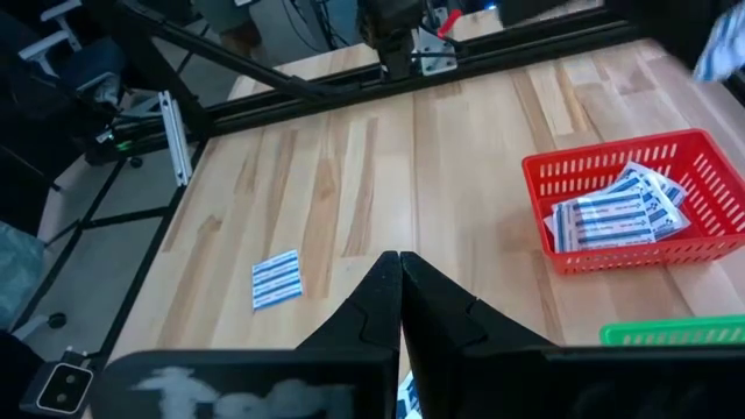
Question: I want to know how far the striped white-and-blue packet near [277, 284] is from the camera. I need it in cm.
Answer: 44 centimeters

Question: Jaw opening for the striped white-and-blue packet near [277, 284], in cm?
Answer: 6 centimeters

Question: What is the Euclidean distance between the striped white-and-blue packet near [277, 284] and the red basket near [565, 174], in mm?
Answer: 329 millimeters

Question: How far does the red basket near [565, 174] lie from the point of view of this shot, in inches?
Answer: 15 inches

